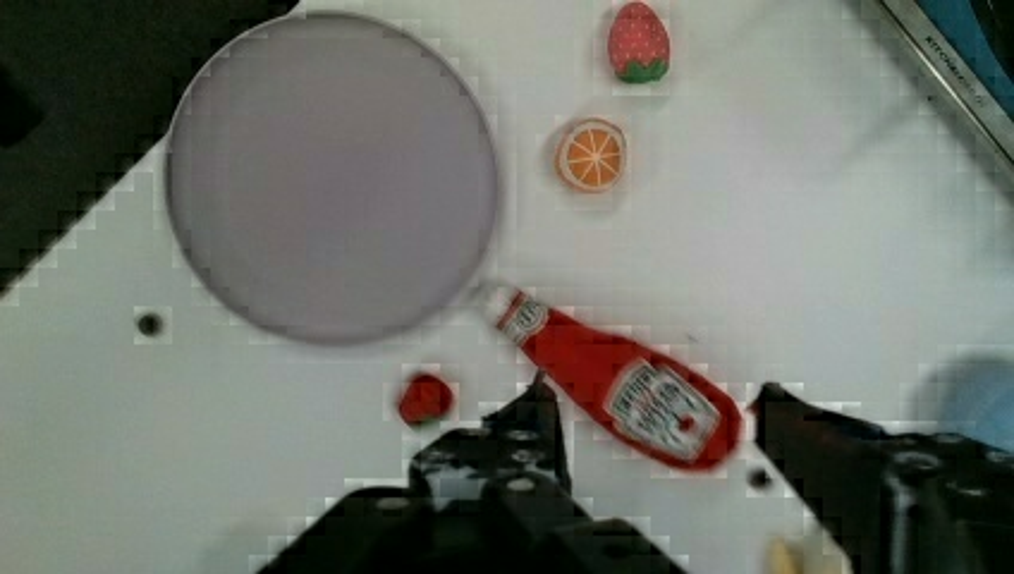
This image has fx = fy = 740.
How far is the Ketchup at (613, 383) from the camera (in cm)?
53.0
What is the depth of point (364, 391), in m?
0.569
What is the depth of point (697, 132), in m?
0.583
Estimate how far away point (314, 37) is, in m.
0.544
